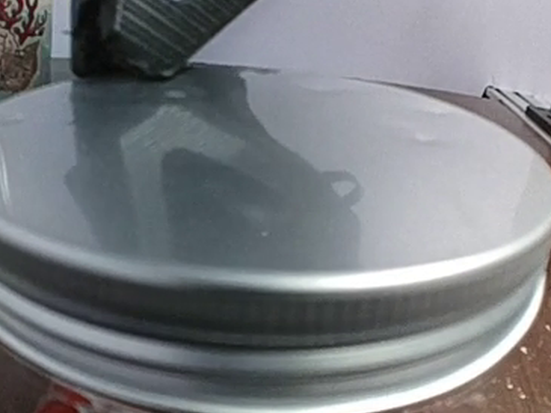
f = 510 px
Distance, the point at <434, 44> to the point at <284, 291>, in centimeters?
65.3 cm

What distance separates the point at <284, 291> from the camera, in centimeters?
The depth is 4.1 cm.

Estimate the distance that separates the point at <120, 100> and the point at <482, 326>. I need it in centimeters.
Estimated: 6.5 cm.

